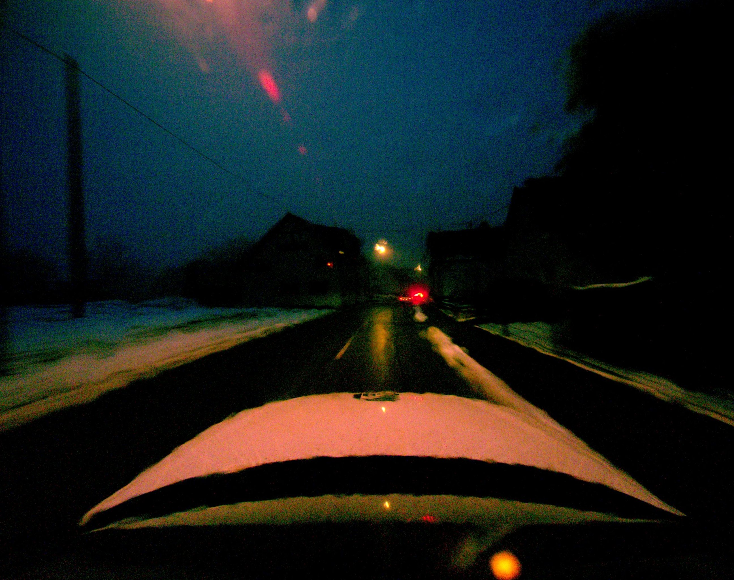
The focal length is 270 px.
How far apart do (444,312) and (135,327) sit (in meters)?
14.8

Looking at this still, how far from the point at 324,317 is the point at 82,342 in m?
10.9

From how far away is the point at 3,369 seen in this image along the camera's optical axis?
4.40 m

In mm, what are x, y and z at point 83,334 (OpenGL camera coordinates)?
(-7281, -1139, -6921)

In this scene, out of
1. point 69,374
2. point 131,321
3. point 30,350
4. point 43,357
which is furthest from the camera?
point 131,321

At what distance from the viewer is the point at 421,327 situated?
38.0 ft

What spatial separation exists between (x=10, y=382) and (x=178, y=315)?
310 inches

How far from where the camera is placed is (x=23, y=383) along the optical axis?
4025mm

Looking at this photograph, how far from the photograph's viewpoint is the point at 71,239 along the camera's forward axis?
11.8m

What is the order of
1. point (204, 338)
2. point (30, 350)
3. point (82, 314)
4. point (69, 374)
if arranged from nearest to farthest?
point (69, 374) < point (30, 350) < point (204, 338) < point (82, 314)

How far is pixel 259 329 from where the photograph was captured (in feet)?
33.4

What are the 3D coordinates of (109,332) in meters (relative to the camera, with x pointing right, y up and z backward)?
(-6.90, -1.14, -7.21)

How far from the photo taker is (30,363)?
4790mm

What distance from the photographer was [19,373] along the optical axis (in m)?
4.35

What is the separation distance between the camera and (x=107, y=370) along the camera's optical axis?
4874 millimetres

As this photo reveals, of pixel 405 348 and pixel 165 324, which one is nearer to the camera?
pixel 405 348

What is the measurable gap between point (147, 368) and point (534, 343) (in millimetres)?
8258

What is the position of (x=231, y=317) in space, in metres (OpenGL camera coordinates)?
(-5.80, -1.21, -11.33)

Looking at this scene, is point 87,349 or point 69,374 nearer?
point 69,374

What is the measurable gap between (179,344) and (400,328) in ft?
24.5

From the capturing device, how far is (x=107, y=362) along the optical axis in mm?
5280

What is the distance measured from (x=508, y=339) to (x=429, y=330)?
2489mm

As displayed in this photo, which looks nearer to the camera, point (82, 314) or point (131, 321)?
point (131, 321)
